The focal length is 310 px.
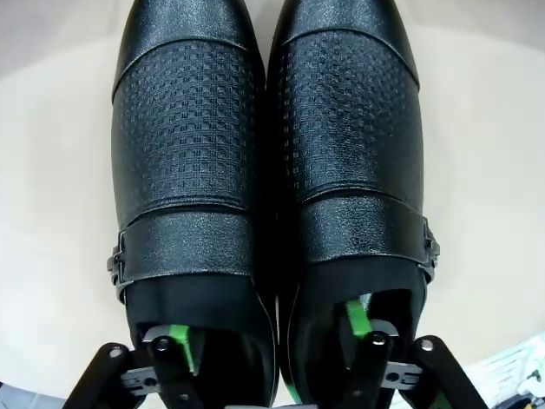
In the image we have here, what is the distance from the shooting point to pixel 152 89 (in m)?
0.121

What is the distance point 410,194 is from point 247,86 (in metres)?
0.082

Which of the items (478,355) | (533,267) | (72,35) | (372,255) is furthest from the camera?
(478,355)

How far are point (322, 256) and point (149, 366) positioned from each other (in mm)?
69

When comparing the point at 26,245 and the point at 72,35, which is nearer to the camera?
the point at 72,35

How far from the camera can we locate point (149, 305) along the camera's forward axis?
3.98 inches

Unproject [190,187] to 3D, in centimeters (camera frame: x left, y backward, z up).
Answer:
(2.9, -11.0, 0.6)

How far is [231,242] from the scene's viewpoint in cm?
10.6

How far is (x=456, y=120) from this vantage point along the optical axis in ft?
0.605

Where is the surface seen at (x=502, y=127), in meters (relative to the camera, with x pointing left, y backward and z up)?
(-0.173, -0.187, 0.059)

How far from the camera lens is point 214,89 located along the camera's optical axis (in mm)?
120

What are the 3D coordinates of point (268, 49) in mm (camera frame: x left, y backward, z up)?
(2, -165, 88)

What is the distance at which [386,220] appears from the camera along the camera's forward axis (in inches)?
4.29

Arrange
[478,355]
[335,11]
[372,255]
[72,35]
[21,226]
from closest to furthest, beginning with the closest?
[372,255], [335,11], [72,35], [21,226], [478,355]

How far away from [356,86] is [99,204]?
16.9 cm

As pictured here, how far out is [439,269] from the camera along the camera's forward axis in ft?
0.709

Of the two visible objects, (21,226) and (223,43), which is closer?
(223,43)

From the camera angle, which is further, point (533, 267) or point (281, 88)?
point (533, 267)

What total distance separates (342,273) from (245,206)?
42 mm

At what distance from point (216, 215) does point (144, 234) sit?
0.093 feet

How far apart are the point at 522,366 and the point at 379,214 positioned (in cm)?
68.8

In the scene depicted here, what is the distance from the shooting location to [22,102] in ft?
0.530

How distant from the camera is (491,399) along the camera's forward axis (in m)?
0.494
